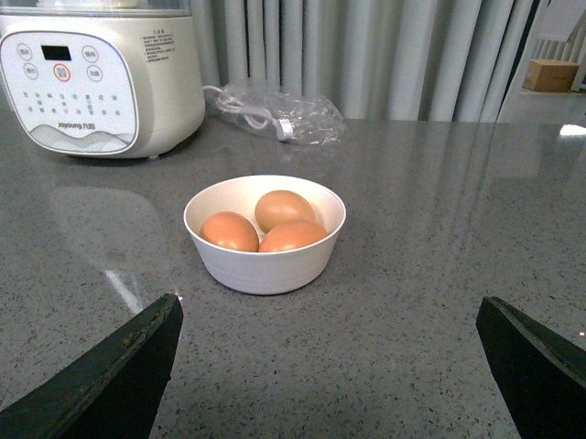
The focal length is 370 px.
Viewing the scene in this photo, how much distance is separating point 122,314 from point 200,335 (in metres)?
0.057

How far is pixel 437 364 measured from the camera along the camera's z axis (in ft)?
0.679

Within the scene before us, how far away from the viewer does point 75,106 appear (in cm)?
40.0

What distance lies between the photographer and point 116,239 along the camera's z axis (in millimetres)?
315

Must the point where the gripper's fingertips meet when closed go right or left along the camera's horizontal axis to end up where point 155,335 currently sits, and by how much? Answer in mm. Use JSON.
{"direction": "left", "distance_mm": 40}

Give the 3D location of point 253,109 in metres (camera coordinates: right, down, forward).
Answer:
(-0.067, -0.190, 0.601)

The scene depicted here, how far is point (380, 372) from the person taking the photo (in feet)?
0.664

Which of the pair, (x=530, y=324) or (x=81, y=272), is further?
(x=81, y=272)

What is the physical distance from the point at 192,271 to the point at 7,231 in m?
0.188

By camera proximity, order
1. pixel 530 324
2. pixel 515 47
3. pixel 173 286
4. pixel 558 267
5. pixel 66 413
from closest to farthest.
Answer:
pixel 66 413, pixel 530 324, pixel 173 286, pixel 558 267, pixel 515 47

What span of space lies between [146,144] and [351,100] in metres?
0.391

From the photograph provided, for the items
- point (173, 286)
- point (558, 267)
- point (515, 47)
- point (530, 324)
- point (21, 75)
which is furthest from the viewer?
point (515, 47)

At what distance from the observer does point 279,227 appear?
25.5 centimetres

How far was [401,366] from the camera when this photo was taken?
20.6 centimetres

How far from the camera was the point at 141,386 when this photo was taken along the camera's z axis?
0.080m

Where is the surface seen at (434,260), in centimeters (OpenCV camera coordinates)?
(11.4, 2.9, 29.5)

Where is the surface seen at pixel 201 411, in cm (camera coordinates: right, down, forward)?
(-4.6, 9.4, 18.2)

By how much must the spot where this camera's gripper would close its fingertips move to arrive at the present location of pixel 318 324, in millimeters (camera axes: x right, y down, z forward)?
(8, 42, 132)

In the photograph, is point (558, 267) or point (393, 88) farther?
point (393, 88)

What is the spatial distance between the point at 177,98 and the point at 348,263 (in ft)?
1.005

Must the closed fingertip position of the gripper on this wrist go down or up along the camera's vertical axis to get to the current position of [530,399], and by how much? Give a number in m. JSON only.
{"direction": "down", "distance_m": 0.017}

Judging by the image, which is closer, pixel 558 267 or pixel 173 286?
pixel 173 286

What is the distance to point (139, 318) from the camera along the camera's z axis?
85mm

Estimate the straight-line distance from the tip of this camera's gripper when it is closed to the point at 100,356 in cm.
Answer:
5.5

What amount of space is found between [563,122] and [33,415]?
2.784 ft

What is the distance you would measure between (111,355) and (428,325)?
206 millimetres

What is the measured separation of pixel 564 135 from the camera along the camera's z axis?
0.595m
